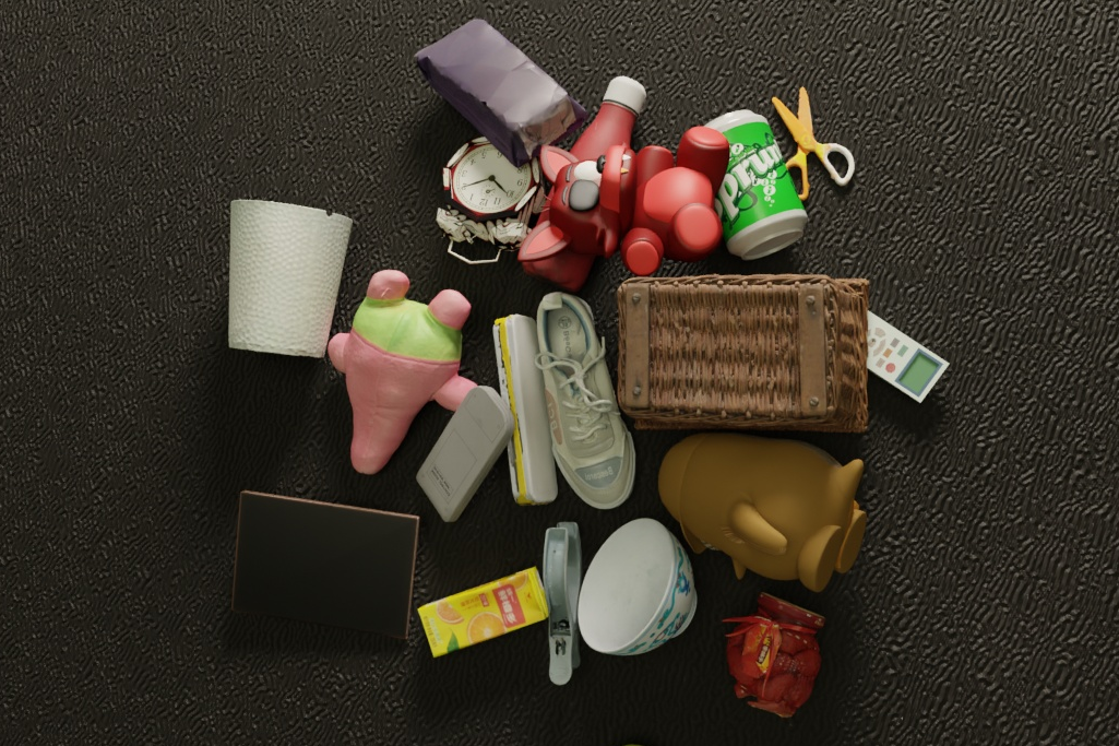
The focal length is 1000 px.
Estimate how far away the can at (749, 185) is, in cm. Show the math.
Endpoints: (742, 109), (771, 255)
Real size ≈ 15.6 cm
Size in pixels = √((771 − 742)² + (255 − 109)²) = 149 px
Depth = focal length × real size / size in pixels = 1000 × 15.6 / 149 = 104.7 cm
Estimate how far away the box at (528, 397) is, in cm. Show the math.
Endpoints: (513, 314), (537, 505)
Real size ≈ 21.1 cm
Size in pixels = √((537 − 513)² + (505 − 314)²) = 193 px
Depth = focal length × real size / size in pixels = 1000 × 21.1 / 193 = 109.3 cm
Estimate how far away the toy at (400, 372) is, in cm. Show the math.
Endpoints: (380, 270), (380, 471)
Real size ≈ 22.4 cm
Size in pixels = 471 − 270 = 201 px
Depth = focal length × real size / size in pixels = 1000 × 22.4 / 201 = 111.4 cm
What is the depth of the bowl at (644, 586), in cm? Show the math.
Endpoints: (638, 518), (638, 655)
Real size ≈ 14.1 cm
Size in pixels = 655 − 518 = 137 px
Depth = focal length × real size / size in pixels = 1000 × 14.1 / 137 = 102.9 cm
